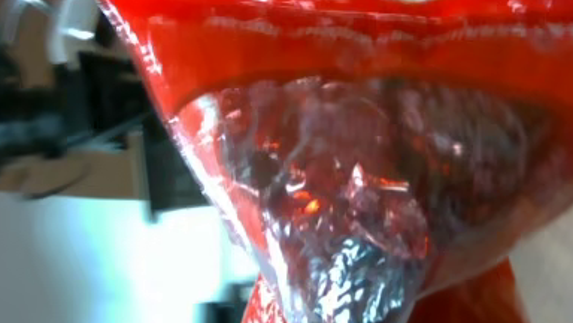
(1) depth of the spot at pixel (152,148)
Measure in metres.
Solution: 0.656 m.
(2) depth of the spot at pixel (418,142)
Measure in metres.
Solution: 0.076 m.
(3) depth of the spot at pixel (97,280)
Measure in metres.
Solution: 2.827 m.
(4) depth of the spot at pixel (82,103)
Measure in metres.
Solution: 0.388 m.
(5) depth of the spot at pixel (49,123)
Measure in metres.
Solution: 0.412 m.
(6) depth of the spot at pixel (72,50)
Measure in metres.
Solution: 0.404 m.
